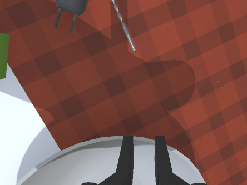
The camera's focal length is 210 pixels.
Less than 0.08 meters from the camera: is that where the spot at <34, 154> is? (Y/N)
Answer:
N
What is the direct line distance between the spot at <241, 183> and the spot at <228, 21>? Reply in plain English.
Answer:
approx 0.207 meters
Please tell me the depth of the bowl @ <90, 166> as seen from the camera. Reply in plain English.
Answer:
Estimated at 0.211 meters.
